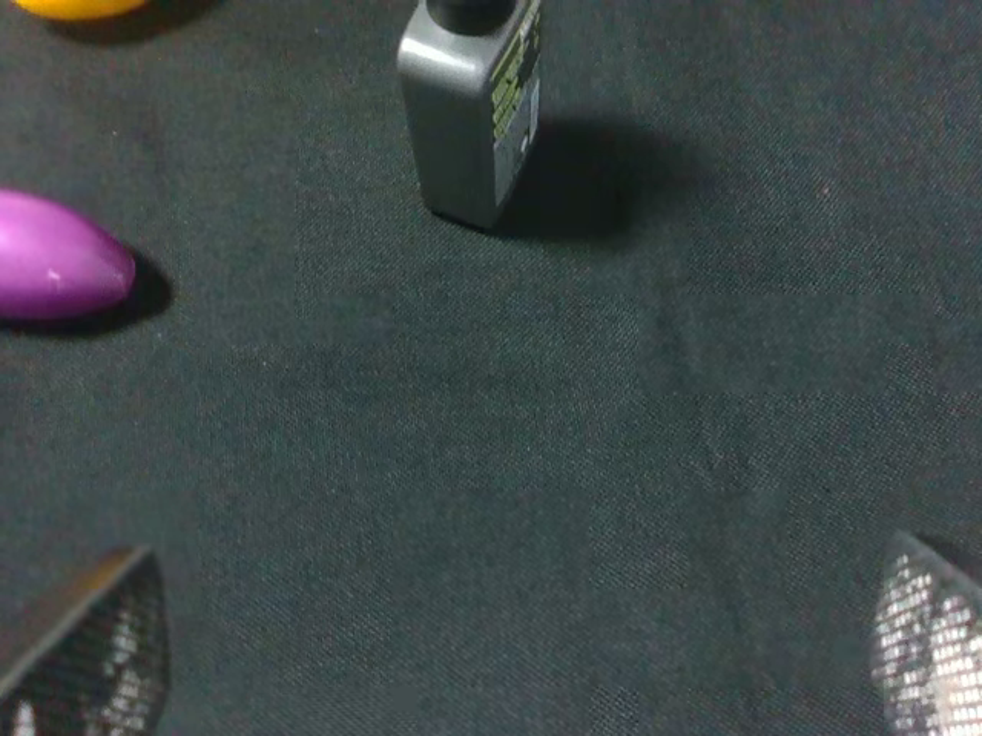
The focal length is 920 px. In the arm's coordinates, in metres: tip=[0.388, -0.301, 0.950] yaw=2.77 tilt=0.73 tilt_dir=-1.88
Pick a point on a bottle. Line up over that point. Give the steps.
Bottle: pixel (468, 52)
Spot straight below the gripper: (538, 670)
Offset right in the picture ≈ -0.018 m
Offset up in the picture ≈ 0.199 m
Picture right, in the arm's axes = (cos(yaw), sin(yaw)) = (cos(2.77), sin(2.77)) = (-0.932, 0.363)
Picture up, in the arm's axes = (-sin(yaw), cos(yaw)) = (-0.363, -0.932)
Move = offset right × picture right + offset up × picture up = -0.018 × (-0.932, 0.363) + 0.199 × (-0.363, -0.932) = (-0.055, -0.192) m
Goal = tip + move = (0.388, -0.301) + (-0.055, -0.192) = (0.333, -0.493) m
Length of the move = √((-0.055)² + (-0.192)²) = 0.200 m
Lined up before moving (within 0.02 m)? 0.200 ≥ 0.02, so no
